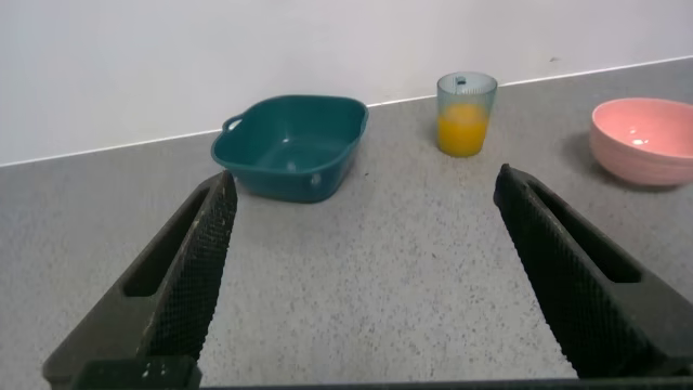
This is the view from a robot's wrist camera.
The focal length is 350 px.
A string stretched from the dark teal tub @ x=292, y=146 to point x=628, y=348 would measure 585 millimetres.
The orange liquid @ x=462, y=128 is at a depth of 516 millimetres.
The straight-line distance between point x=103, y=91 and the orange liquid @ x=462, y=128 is 649 millimetres.
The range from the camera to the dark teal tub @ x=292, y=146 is 622 millimetres.
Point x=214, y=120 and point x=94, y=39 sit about 236 millimetres from each other.
